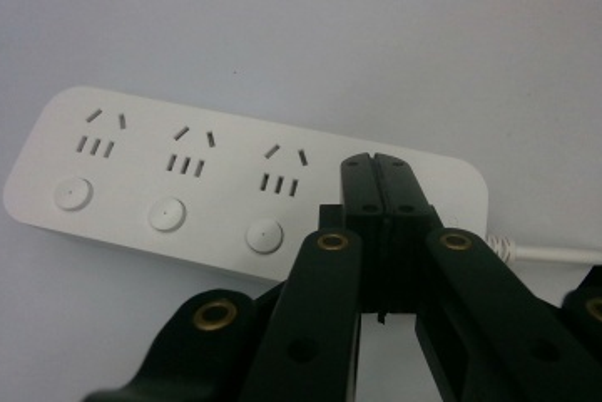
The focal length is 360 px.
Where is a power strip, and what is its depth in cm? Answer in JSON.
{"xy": [188, 183], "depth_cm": 15.8}
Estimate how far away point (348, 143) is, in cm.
16.4
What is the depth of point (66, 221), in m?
0.15
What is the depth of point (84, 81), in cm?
21.1
